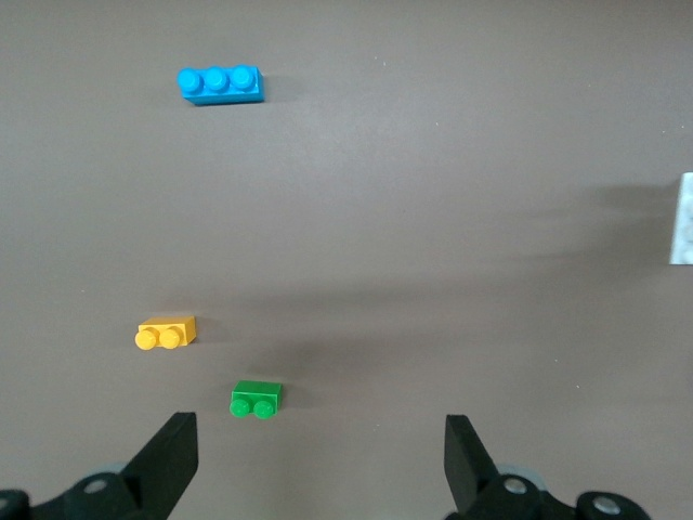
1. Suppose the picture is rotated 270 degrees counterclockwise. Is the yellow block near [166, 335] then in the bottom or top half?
Top.
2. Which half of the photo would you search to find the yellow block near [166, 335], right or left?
Left.
